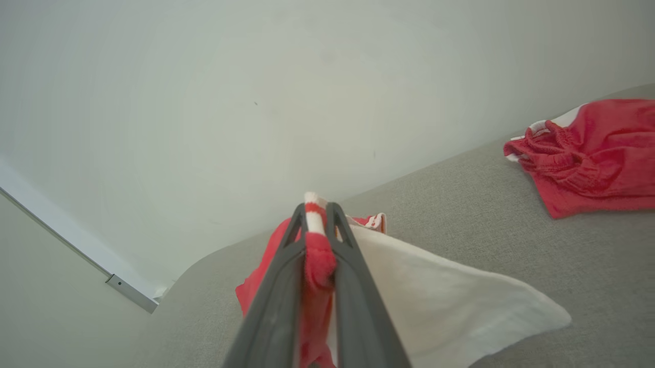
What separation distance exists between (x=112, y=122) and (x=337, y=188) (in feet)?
2.117

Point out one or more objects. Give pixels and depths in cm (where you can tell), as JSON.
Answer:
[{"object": "garment", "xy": [435, 291]}, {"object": "counter", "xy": [588, 266], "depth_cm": 18.9}]

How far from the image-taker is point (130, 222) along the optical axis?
0.883m

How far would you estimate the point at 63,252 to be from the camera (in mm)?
883

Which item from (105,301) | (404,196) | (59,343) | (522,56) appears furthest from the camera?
(105,301)

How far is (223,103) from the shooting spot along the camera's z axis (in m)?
0.586

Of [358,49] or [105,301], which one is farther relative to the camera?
[105,301]

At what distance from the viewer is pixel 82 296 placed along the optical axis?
87.7 cm

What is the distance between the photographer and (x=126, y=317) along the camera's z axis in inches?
37.94

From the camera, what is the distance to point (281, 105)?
0.561 meters

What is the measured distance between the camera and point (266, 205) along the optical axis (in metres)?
0.726

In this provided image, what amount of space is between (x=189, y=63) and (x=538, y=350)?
2.319 feet

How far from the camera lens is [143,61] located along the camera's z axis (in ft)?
1.866

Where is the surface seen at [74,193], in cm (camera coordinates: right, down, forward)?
(-90.7, 4.3, 86.6)

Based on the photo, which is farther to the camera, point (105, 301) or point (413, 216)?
point (105, 301)

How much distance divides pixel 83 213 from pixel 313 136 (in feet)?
3.181

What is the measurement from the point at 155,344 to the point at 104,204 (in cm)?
68.0

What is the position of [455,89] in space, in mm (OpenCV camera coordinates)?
(249, -179, 481)
